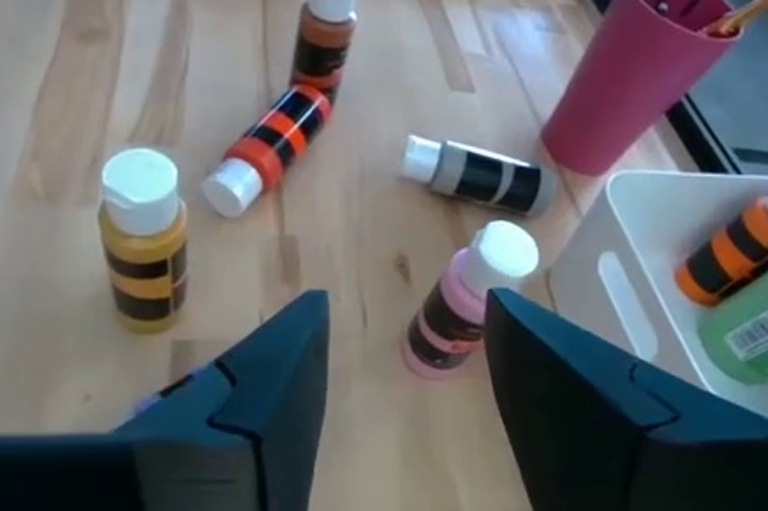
If the pink bottle at pixel column 495, row 263 is to end up where the mustard bottle at pixel column 143, row 219 is now, must it go left or right in the camera view? -> Left.
If the pink bottle at pixel column 495, row 263 shifted slightly right in the frame, would the horizontal distance between the pink bottle at pixel column 495, row 263 and the mustard bottle at pixel column 143, row 219 shrink? -> No.
